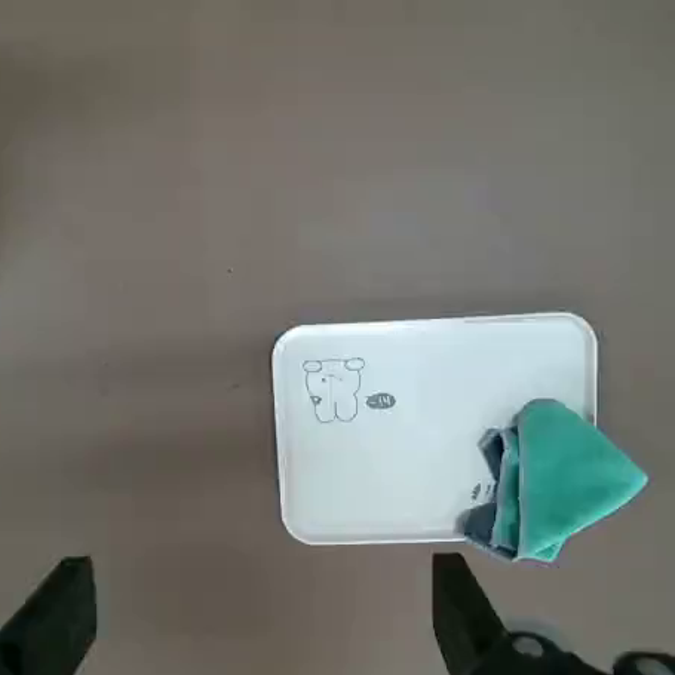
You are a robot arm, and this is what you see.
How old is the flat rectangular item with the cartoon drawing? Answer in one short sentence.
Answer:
I can't tell its age from a photo.
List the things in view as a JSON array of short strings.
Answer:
["white tray with a cartoon drawing", "green and grey cloth", "brownish-grey surface", "black gripper fingers"]
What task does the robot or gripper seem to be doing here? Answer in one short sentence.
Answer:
It seems to be wiping or handling something on a flat surface, though the photo alone doesn't make the exact task certain.
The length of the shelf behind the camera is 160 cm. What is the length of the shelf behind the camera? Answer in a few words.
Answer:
160 cm
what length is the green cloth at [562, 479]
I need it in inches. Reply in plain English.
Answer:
At full length, the green cloth at [562, 479] measures close to 6.4 in.
